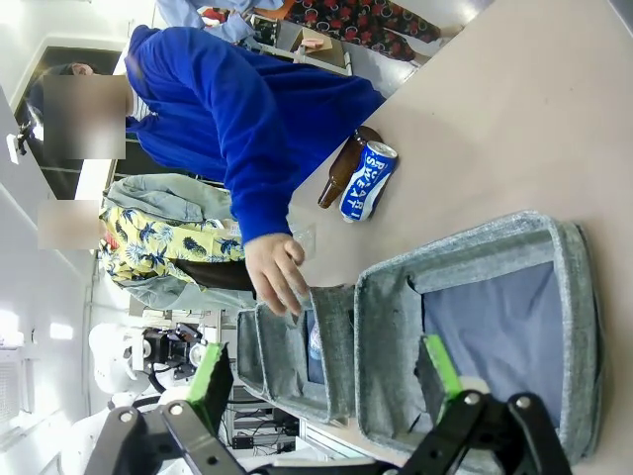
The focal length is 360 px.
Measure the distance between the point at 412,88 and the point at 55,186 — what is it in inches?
184.42

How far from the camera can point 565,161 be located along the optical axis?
284 millimetres

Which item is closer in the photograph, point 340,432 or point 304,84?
point 340,432

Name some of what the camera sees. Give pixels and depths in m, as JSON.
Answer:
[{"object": "blue can", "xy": [368, 180], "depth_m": 0.557}]

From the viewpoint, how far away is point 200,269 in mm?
1302

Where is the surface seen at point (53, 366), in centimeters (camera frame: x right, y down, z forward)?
(-284.8, 132.5, 296.1)

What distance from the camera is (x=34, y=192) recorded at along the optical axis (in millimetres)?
2805

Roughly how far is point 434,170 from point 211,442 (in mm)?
457

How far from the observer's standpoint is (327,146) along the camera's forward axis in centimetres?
86.9

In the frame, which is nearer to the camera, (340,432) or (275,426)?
(340,432)

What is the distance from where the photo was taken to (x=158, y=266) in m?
1.28

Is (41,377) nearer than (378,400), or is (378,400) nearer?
(378,400)

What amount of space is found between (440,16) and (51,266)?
170.23 inches

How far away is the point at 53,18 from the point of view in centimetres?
259.2

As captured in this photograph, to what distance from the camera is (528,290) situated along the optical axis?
1.009ft

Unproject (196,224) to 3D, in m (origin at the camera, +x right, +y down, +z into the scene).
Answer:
(-0.428, -0.072, 1.220)

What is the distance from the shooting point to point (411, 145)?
1.700 ft

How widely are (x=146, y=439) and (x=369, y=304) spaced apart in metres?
0.39
